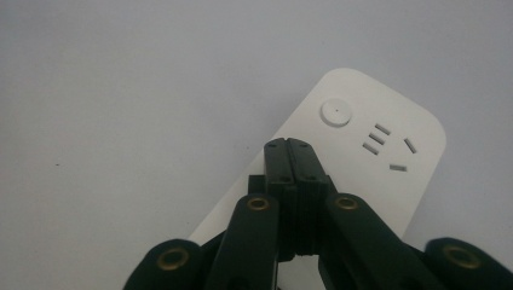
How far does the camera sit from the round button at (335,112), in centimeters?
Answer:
12.5cm
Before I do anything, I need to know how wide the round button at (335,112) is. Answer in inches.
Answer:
0.6in
